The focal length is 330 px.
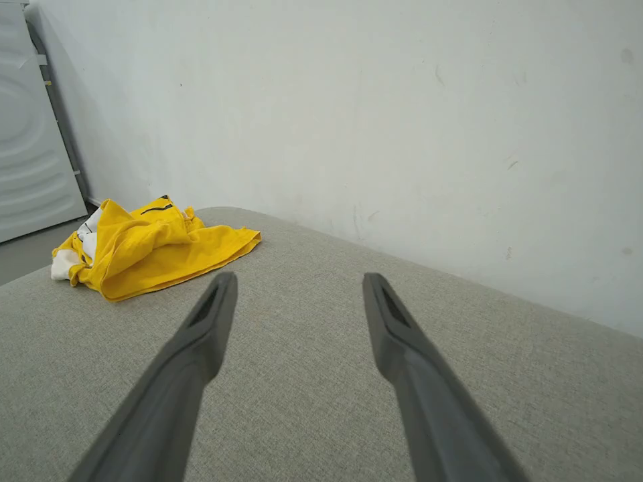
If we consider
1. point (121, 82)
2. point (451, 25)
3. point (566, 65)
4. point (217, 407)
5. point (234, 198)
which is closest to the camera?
point (217, 407)

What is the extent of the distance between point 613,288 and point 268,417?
465 millimetres

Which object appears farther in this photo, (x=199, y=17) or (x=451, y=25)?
(x=199, y=17)

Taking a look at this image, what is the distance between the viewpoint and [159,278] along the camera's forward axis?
1.228ft

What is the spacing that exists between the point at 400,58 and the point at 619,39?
248 mm

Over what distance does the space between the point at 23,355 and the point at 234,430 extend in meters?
0.240

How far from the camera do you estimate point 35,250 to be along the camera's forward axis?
130.1cm

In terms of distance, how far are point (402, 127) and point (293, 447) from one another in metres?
0.461

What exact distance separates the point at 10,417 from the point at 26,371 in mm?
46

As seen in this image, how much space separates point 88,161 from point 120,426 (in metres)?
1.803

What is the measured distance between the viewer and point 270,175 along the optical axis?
29.49 inches

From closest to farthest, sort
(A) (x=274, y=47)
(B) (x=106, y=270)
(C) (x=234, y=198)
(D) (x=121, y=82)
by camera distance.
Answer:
(B) (x=106, y=270)
(A) (x=274, y=47)
(C) (x=234, y=198)
(D) (x=121, y=82)

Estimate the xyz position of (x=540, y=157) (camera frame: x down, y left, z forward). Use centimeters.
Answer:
(-10.6, -27.6, 43.1)

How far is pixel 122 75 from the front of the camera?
3.177ft

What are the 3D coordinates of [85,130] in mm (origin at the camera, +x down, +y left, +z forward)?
(-472, 1011, 1330)

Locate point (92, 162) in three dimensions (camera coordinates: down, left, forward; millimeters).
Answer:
(-358, 1041, 1422)

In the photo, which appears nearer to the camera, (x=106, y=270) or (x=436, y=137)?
(x=106, y=270)

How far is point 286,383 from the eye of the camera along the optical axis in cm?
25.9

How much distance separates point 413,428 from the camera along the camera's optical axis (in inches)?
2.70

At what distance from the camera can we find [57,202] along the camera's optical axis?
1.432 meters

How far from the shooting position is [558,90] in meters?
0.391

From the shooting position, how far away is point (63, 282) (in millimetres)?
400
